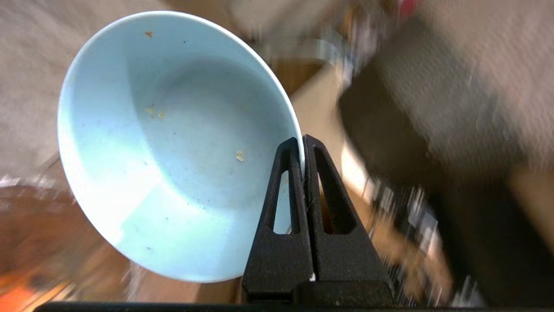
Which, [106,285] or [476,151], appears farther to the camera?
[476,151]

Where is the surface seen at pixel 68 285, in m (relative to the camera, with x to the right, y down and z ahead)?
(-0.359, 0.219, 0.473)

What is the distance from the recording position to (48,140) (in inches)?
25.64

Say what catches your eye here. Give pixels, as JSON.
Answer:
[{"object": "dish", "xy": [173, 143]}]

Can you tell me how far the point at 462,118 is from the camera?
48.7cm

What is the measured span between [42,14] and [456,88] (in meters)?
1.124

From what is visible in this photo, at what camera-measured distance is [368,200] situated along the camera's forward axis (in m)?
0.611

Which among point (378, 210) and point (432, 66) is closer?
point (432, 66)

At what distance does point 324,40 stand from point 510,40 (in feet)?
2.571

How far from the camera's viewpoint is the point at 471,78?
458mm

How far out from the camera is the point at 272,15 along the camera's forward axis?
4.908 ft

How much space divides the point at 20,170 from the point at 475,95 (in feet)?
2.942

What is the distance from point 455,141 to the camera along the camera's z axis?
514 mm

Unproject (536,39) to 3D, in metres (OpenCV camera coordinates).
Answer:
(0.390, -0.178, 0.413)

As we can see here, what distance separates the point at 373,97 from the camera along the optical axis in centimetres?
59.2

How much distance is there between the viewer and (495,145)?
19.07 inches

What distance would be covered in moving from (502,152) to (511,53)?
0.167 metres
